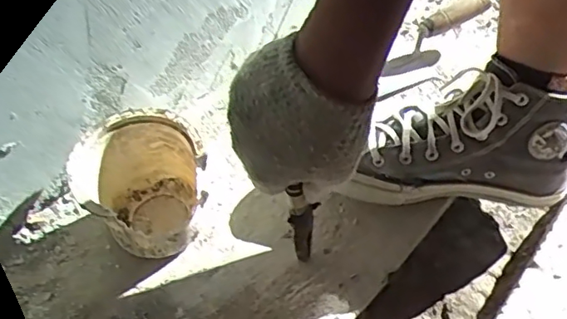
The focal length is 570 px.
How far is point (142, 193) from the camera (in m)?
0.475
